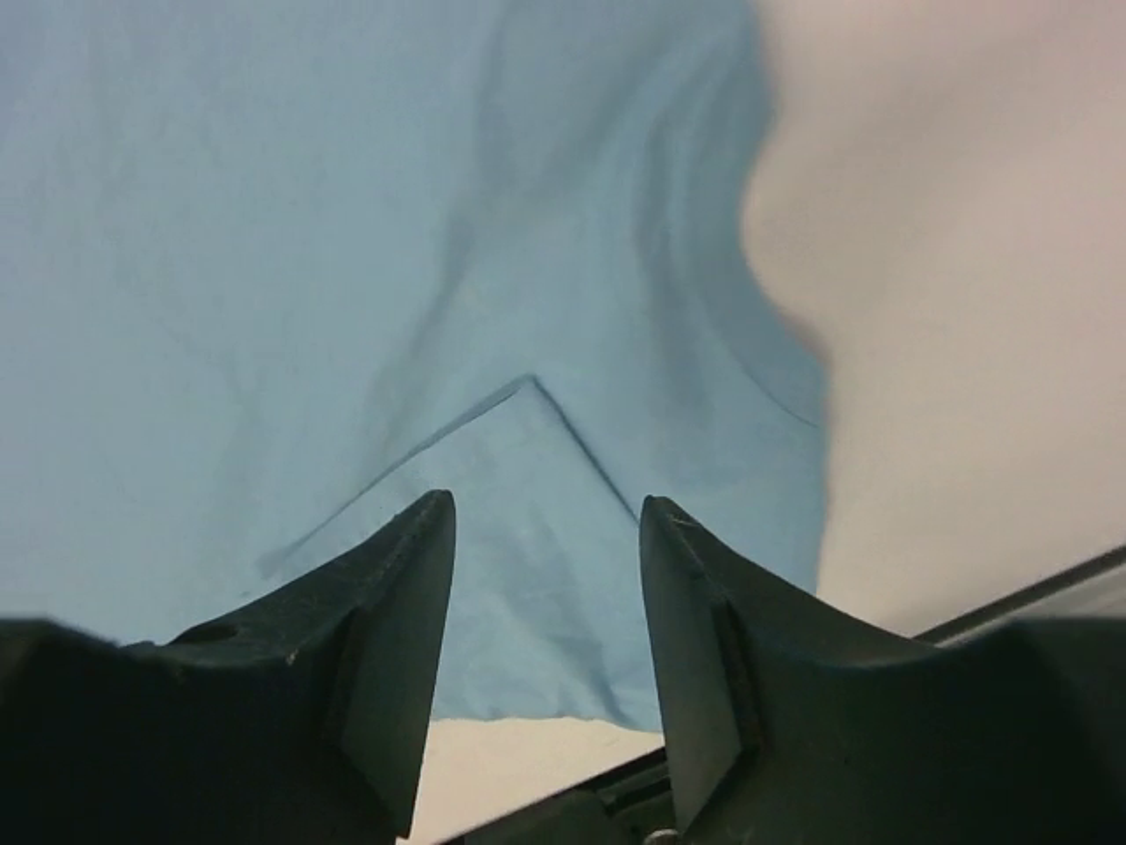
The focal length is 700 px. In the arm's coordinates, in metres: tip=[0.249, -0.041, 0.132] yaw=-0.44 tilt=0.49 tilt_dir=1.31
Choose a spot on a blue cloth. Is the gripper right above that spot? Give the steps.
Blue cloth: pixel (511, 529)
Going straight down, the gripper lands at: (582, 341)
Offset right in the picture: about -0.030 m
Offset up in the picture: about -0.087 m
Picture right, in the arm's axes = (cos(yaw), sin(yaw)) = (cos(-0.44), sin(-0.44)) = (0.905, -0.426)
Picture up, in the arm's axes = (-sin(yaw), cos(yaw)) = (0.426, 0.905)
Move = offset right * picture right + offset up * picture up = -0.030 * (0.905, -0.426) + (-0.087) * (0.426, 0.905) = (-0.064, -0.066) m
New position = tip + move = (0.249, -0.041) + (-0.064, -0.066) = (0.185, -0.107) m
Distance to move = sqrt((-0.064)^2 + (-0.066)^2) = 0.092 m
Lined up (within 0.02 m)? 0.092 >= 0.02, so no
